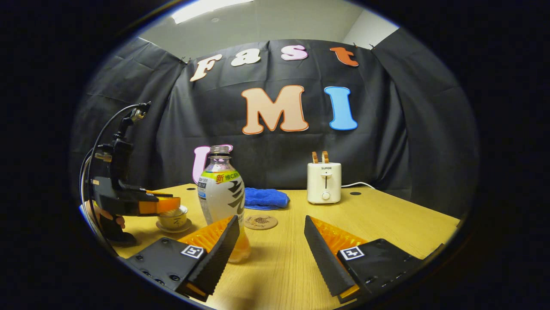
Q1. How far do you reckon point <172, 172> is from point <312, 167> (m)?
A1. around 0.880 m

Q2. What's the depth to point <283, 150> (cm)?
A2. around 66.4 cm

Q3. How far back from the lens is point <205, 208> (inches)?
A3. around 5.3 in

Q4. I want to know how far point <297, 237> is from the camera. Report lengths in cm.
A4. around 22.6 cm

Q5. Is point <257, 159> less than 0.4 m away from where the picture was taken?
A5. no

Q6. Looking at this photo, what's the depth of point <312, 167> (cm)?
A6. around 42.4 cm

